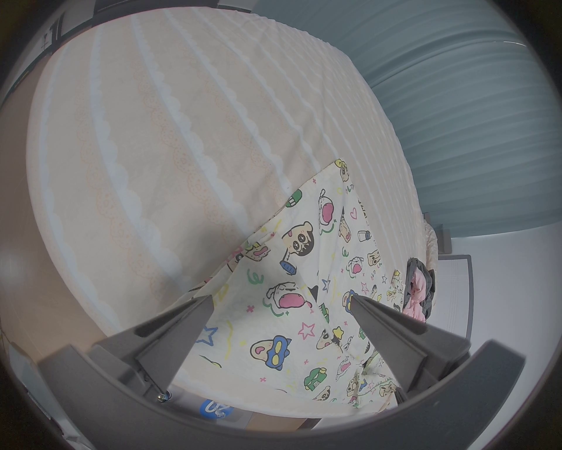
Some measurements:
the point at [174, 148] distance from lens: 116 mm.
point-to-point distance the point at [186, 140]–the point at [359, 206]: 297 mm.
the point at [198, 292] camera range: 104 mm.
